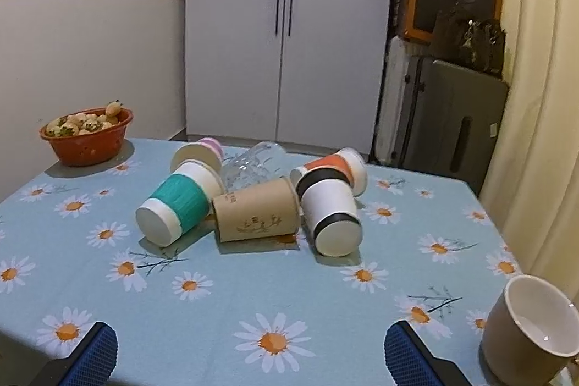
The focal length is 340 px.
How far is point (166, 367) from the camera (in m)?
0.249
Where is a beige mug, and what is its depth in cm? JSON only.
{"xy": [513, 353], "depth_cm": 19.7}
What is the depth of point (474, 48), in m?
0.874
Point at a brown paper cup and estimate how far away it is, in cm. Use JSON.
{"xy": [263, 209], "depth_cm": 36.1}
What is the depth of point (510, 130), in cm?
90.7
